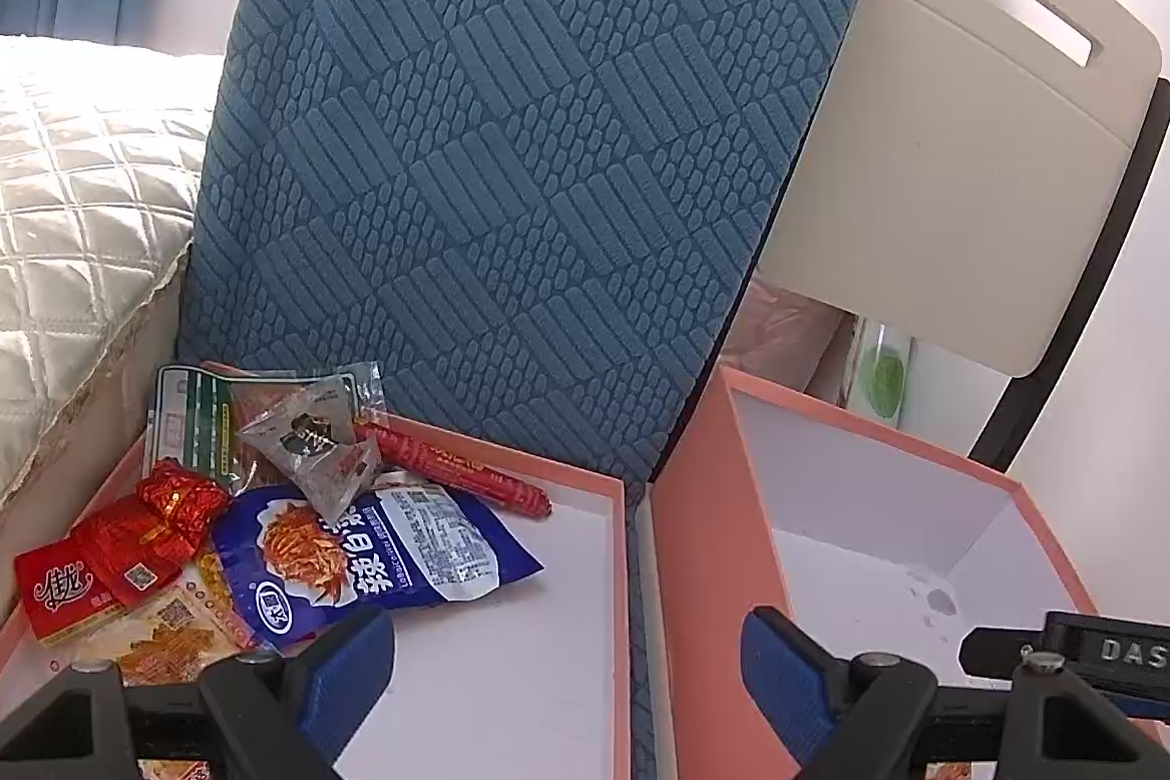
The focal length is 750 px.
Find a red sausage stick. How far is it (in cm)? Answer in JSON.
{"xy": [461, 468], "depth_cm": 49.8}
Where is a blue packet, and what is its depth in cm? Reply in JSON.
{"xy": [371, 568], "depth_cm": 41.9}
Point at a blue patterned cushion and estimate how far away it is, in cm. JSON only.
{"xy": [531, 117], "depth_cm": 41.0}
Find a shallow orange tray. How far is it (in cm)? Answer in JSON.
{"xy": [531, 719], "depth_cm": 38.1}
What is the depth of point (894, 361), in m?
1.069
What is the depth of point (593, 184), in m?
0.439
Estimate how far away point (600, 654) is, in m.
0.430
